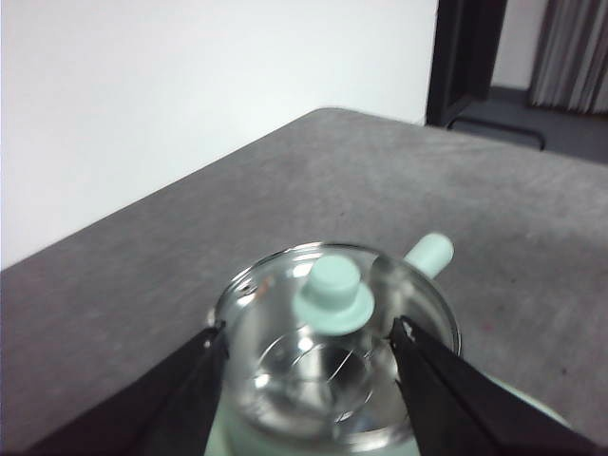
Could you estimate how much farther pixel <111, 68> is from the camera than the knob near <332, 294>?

About 32.7 centimeters

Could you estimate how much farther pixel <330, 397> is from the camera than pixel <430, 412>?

About 19.7 centimeters

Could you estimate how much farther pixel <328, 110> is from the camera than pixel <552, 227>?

About 37.0 centimeters

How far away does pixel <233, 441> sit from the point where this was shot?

About 25.2 centimeters

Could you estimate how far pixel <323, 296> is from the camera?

About 25.5 centimeters

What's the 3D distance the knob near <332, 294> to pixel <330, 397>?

About 9.3 centimeters

